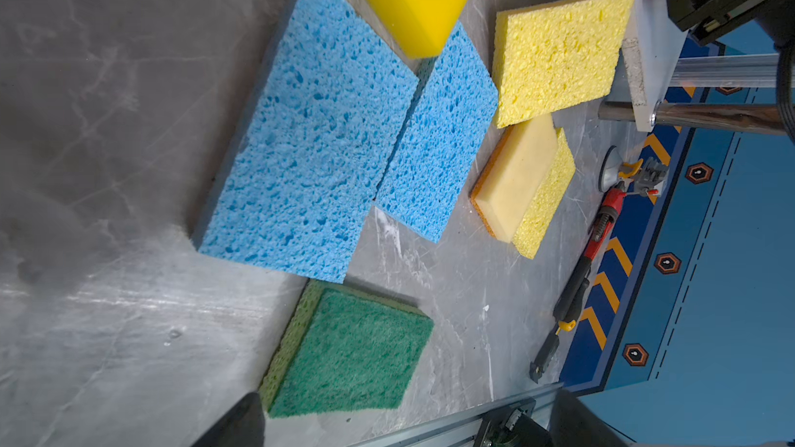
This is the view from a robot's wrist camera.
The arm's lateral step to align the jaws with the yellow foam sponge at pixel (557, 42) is 11.7 centimeters to the right.
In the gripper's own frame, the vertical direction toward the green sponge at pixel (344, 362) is down.
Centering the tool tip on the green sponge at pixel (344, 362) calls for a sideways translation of 3.7 centimeters to the left.
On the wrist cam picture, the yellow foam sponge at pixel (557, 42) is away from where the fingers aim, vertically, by 9.2 centimeters up.
